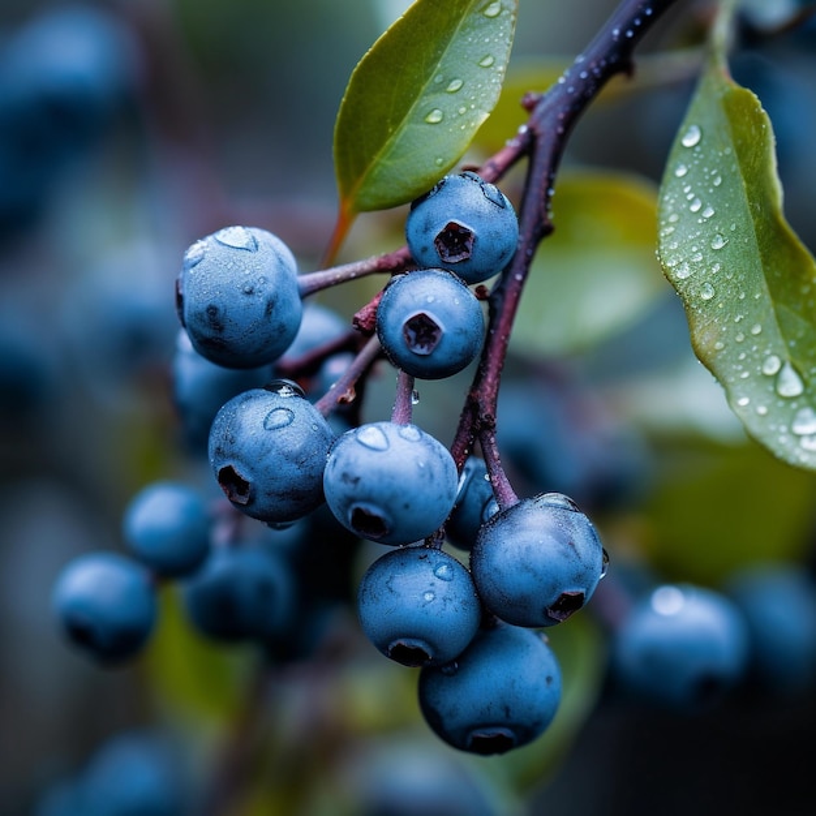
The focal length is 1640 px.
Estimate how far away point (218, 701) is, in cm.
25.6
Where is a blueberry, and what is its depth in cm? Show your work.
Position in the image: (240, 296)
Edges: (232, 227), (247, 368)
Size in the image = √((247 - 232)² + (368 - 227)²) = 142 px
True size ≈ 1.3 cm
Distance = focal length · true size / size in the image = 1640 · 1.3 / 142 = 15.0 cm
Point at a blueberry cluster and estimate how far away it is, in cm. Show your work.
Position in the image: (348, 481)
Edges: (211, 235), (501, 751)
Size in the image = √((501 - 211)² + (751 - 235)²) = 592 px
True size ≈ 5.2 cm
Distance = focal length · true size / size in the image = 1640 · 5.2 / 592 = 14.4 cm
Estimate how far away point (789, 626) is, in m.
0.22
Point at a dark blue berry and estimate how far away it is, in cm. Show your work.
Position in the image: (493, 691)
Edges: (430, 726), (554, 657)
Size in the image = √((554 - 430)² + (726 - 657)²) = 142 px
True size ≈ 1.3 cm
Distance = focal length · true size / size in the image = 1640 · 1.3 / 142 = 15.0 cm
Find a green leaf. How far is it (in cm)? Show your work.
Position in the image: (591, 265)
Edges: (550, 353), (631, 176)
Size in the image = √((631 - 550)² + (353 - 176)²) = 195 px
True size ≈ 2.4 cm
Distance = focal length · true size / size in the image = 1640 · 2.4 / 195 = 20.2 cm
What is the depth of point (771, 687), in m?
0.23
